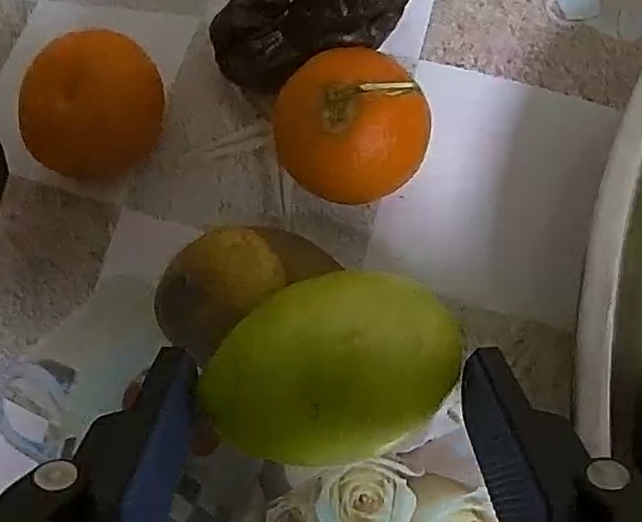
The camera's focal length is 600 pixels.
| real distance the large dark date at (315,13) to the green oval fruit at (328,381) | 87 mm |
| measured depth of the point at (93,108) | 131 mm |
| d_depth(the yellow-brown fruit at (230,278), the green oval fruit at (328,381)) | 22 mm |
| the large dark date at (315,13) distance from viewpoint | 136 mm |
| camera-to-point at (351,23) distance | 136 mm |
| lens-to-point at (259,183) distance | 153 mm |
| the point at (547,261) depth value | 140 mm |
